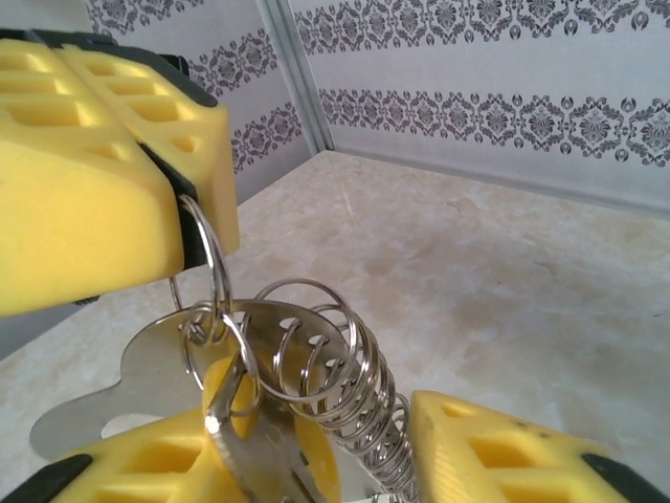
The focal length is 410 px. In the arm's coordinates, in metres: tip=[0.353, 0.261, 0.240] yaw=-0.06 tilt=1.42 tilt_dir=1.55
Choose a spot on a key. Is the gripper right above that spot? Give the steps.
Key: pixel (254, 453)
Going straight down, the gripper lands: below the picture
Offset right in the picture ≈ -0.012 m
Offset up in the picture ≈ -0.016 m, ignoring height (the point only appears above the landing spot because of the viewpoint)
Picture right, in the arm's axes = (cos(yaw), sin(yaw)) = (cos(-0.06), sin(-0.06)) = (0.998, -0.060)
Picture up, in the arm's axes = (-sin(yaw), cos(yaw)) = (0.060, 0.998)
Move = offset right × picture right + offset up × picture up = -0.012 × (0.998, -0.060) + (-0.016) × (0.060, 0.998) = (-0.013, -0.015) m
New position = tip + move = (0.353, 0.261) + (-0.013, -0.015) = (0.340, 0.246) m
Distance to move = √((-0.013)² + (-0.015)²) = 0.01985 m
Lined up (within 0.02 m)? 0.01985 < 0.02, so yes
